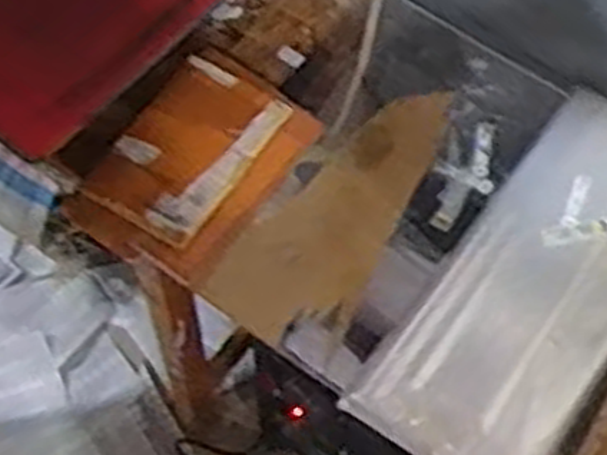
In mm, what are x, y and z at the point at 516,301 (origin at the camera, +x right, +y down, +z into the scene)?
(169, 59, 863)

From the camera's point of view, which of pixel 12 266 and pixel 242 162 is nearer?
pixel 242 162

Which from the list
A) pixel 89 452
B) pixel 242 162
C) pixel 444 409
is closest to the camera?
pixel 444 409

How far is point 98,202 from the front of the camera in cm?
91.3

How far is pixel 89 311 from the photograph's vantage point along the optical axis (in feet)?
5.57

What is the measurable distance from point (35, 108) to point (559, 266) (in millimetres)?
662

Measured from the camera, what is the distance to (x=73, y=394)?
1672 mm

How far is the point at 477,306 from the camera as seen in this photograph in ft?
2.82

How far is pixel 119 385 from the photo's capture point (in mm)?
1672

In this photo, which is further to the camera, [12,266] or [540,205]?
[12,266]

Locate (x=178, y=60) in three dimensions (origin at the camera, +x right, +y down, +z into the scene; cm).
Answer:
(-11.0, -14.7, 95.9)

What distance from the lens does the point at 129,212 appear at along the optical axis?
35.67 inches

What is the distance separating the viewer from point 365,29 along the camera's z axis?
41.20 inches

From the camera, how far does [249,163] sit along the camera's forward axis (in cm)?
92.5

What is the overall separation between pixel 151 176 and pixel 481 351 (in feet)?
1.03

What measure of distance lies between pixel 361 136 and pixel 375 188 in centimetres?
5.2

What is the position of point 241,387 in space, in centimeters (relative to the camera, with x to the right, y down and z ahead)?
(-9.3, 23.8, 162.9)

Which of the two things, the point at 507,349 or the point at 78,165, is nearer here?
the point at 507,349

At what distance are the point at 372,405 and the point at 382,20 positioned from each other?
399mm

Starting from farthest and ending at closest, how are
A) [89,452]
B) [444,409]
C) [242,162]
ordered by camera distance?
[89,452]
[242,162]
[444,409]

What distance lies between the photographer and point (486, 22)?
99.8 cm

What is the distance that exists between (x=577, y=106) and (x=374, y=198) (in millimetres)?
200

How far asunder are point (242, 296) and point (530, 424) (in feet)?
0.85
